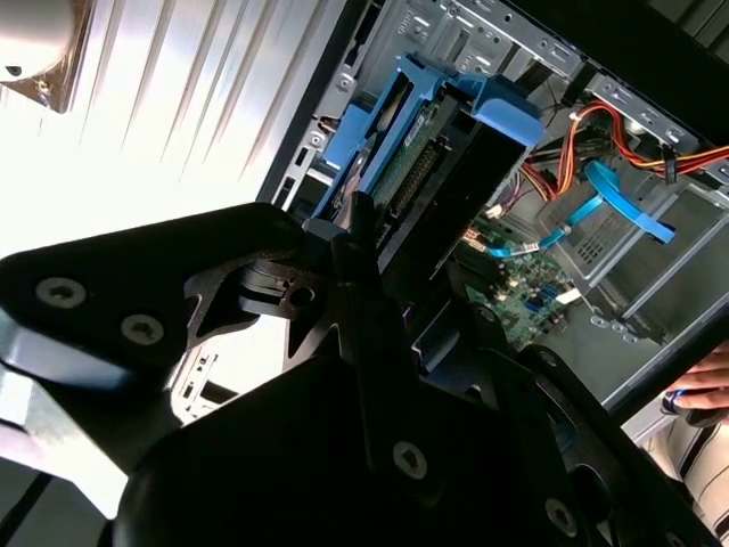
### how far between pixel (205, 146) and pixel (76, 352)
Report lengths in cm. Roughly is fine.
around 43 centimeters

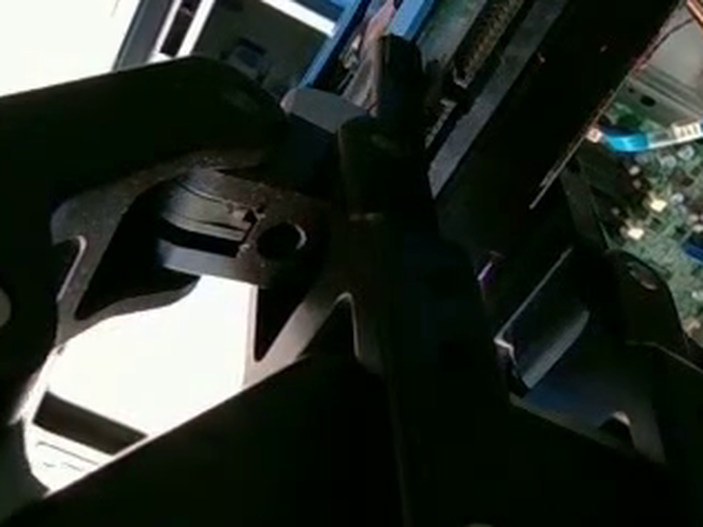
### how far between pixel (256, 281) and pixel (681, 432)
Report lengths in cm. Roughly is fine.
around 6 centimeters

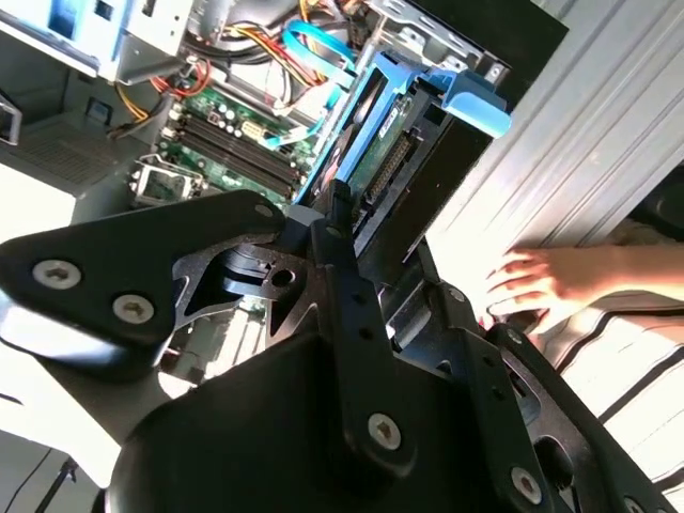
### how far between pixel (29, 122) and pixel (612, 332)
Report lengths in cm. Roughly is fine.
around 79 centimeters

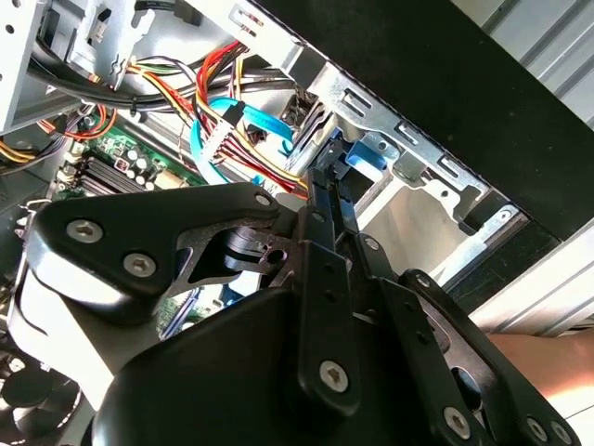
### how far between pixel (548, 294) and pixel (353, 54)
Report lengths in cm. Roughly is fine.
around 38 centimeters

